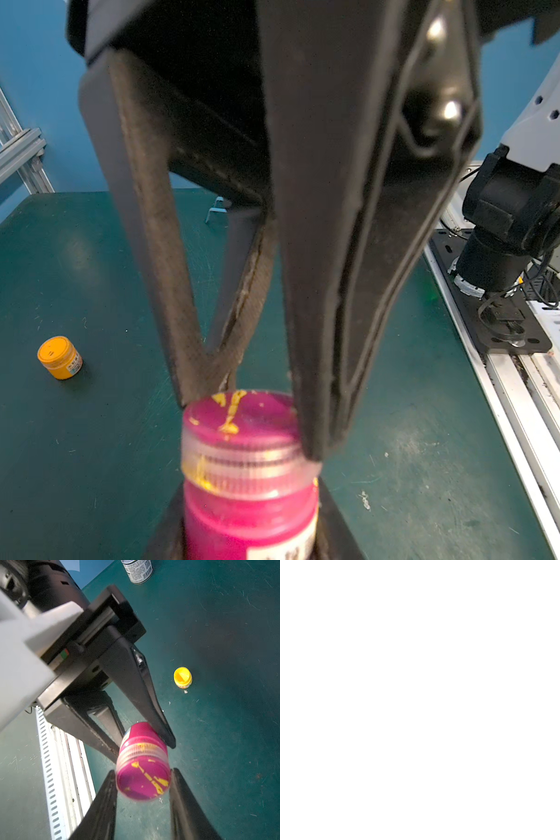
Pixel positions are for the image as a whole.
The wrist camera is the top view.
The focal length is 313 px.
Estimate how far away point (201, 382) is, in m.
0.09
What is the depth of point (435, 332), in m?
0.36
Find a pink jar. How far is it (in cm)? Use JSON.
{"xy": [250, 514], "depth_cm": 6.4}
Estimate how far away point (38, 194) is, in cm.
61.8
